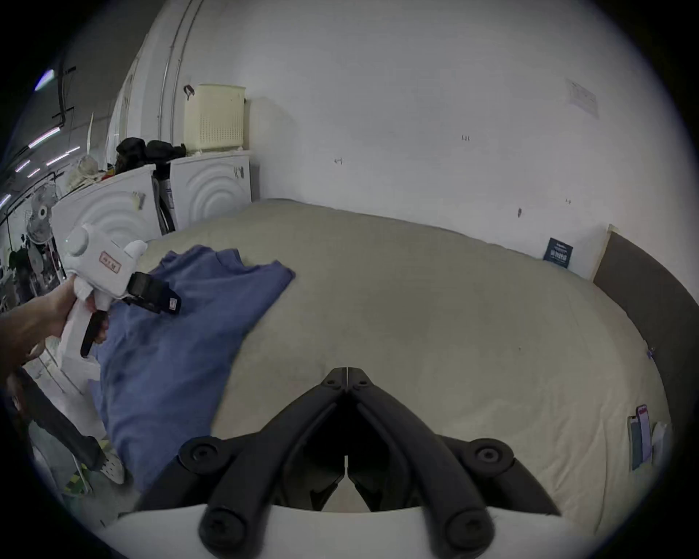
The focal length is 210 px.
the spot at pixel (172, 222) z-depth: 78.6 cm
the spot at pixel (283, 188) depth from viewpoint: 123.0 cm
camera depth of the spot at pixel (444, 253): 62.6 cm
the spot at pixel (255, 313) distance from lens: 32.3 cm
depth margin the spot at pixel (271, 134) over the spot at pixel (493, 326): 74.9 cm
